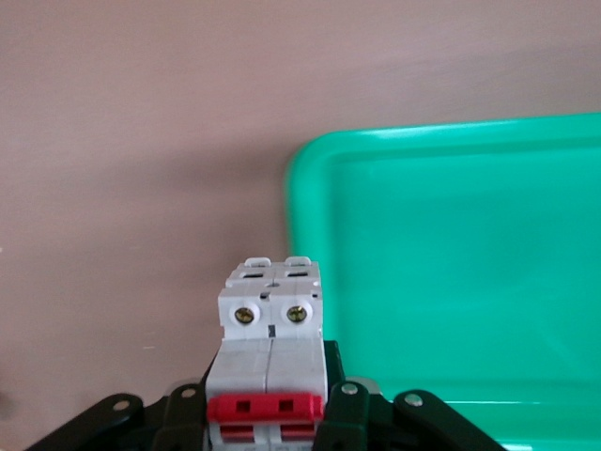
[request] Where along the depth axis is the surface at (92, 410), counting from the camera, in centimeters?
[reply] 10.7 cm
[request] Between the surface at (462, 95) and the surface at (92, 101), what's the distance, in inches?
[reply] 10.7 in
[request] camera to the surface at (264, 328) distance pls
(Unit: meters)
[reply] 0.127 m
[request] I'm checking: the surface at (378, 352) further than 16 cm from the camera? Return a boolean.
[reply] True
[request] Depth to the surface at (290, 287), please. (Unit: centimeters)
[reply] 13.5 cm
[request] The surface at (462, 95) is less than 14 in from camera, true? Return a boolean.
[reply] True
